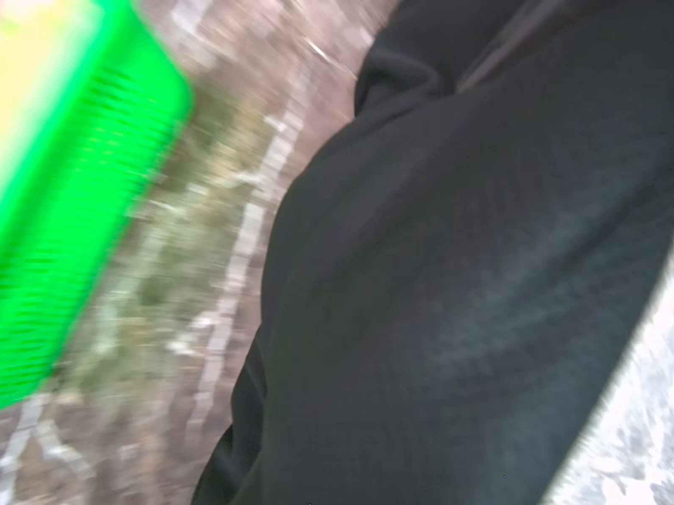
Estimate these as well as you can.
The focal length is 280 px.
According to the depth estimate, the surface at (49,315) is 0.23 m from the camera.
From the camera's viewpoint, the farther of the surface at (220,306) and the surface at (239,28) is the surface at (239,28).
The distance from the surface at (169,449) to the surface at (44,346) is 0.13 m.
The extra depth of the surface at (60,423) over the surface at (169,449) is 0.04 m.
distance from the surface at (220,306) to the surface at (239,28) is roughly 0.24 m
